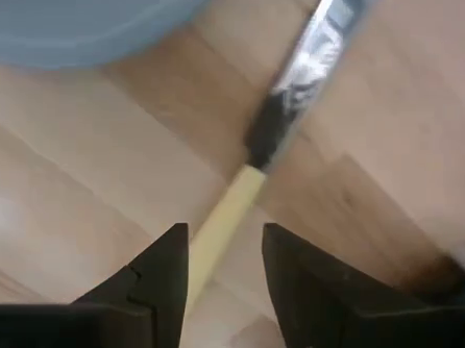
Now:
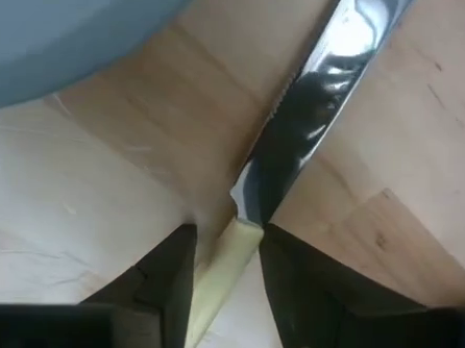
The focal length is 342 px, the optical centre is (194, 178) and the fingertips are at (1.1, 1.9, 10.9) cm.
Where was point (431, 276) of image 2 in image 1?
[395, 235]
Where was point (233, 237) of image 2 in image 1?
[239, 180]
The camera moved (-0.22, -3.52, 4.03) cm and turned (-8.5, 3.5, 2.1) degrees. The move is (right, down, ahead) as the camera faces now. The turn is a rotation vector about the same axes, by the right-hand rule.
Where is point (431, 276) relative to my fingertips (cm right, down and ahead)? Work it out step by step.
Match in image 1: (395, 235)
Lens distortion: small
With the camera's turn undone = (395, 235) rotated by (8.5, -3.5, -2.1) degrees = (367, 176)
Shift in y = 176 − 276 = -100 px
Pixels from centre = 176 − 178 = -2 px
Depth = (focal length × move down − pixels from centre × move ahead) / shift = (342 × (-3.52) − (-2) × 4.03) / (-100) = (-1203.84 − (-8.06)) / (-100) = -1195.78 / (-100) = 12.0 cm
Right of the camera = (x − centre x) × depth / focal length = (431 − 194) × 12.0 / 342 = 8.3 cm
Down from the camera = (y − centre y) × depth / focal length = (276 − 178) × 12.0 / 342 = 3.4 cm
From the fingertips = (right, down, depth) − fingertips = (8.3, 3.4, 12.0) − (1.1, 1.9, 10.9) = (7.2, 1.5, 1.1) cm
Between the fingers? no
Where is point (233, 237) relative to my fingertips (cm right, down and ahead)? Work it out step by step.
Match in image 1: (239, 180)
Lens distortion: small
With the camera's turn undone = (239, 180) rotated by (8.5, -3.5, -2.1) degrees = (217, 128)
Shift in y = 128 − 237 = -109 px
Pixels from centre = 128 − 178 = -50 px
Depth = (focal length × move down − pixels from centre × move ahead) / shift = (342 × (-3.52) − (-50) × 4.03) / (-109) = (-1203.84 − (-201.5)) / (-109) = -1002.34 / (-109) = 9.2 cm
Right of the camera = (x − centre x) × depth / focal length = (233 − 194) × 9.2 / 342 = 1.0 cm
Down from the camera = (y − centre y) × depth / focal length = (237 − 178) × 9.2 / 342 = 1.6 cm
From the fingertips = (right, down, depth) − fingertips = (1.0, 1.6, 9.2) − (1.1, 1.9, 10.9) = (-0.1, -0.3, -1.7) cm
Between the fingers? yes
